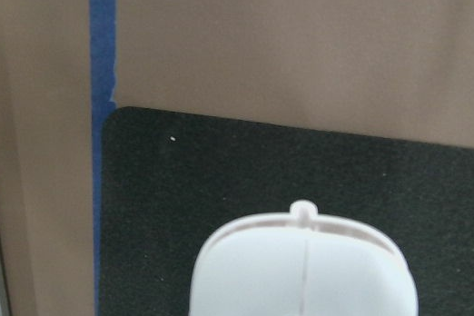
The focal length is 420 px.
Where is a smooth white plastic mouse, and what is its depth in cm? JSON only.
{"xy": [303, 297], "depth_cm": 14.2}
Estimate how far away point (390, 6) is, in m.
0.147
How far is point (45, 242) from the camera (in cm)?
18.3
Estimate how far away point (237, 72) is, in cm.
15.7
